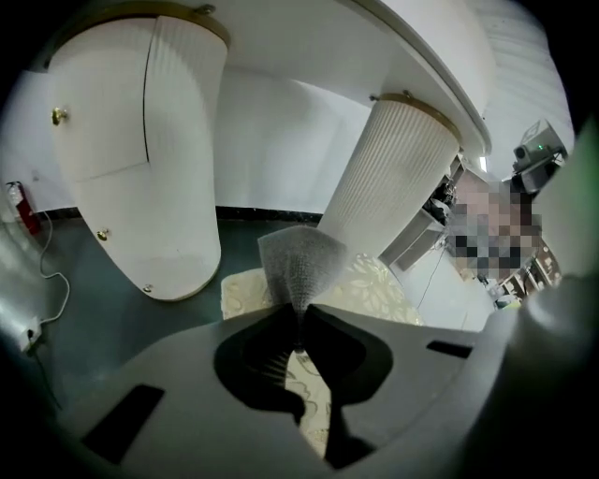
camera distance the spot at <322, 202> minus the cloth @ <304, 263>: 747 mm
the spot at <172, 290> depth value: 331 mm
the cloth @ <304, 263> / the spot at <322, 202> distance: 797 mm
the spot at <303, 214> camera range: 880 mm
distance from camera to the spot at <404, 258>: 1341 mm
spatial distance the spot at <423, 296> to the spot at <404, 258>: 503 mm
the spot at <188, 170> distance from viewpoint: 226 mm
